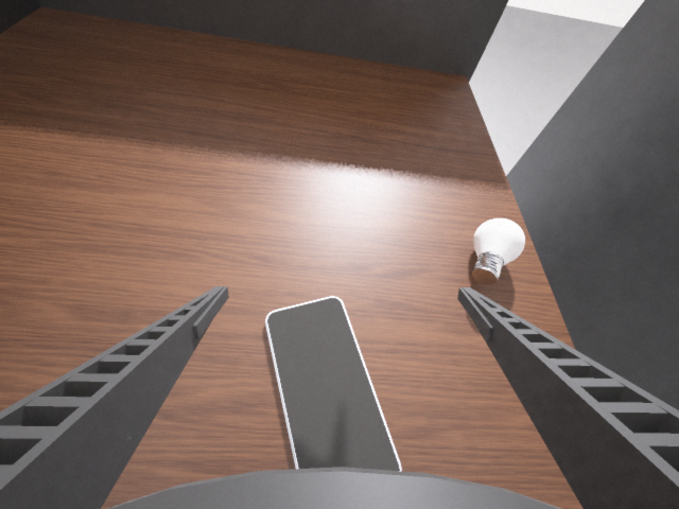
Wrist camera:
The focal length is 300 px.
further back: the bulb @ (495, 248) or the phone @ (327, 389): The bulb.
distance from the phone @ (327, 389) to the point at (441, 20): 0.639 m.
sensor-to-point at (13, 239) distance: 0.293 m.
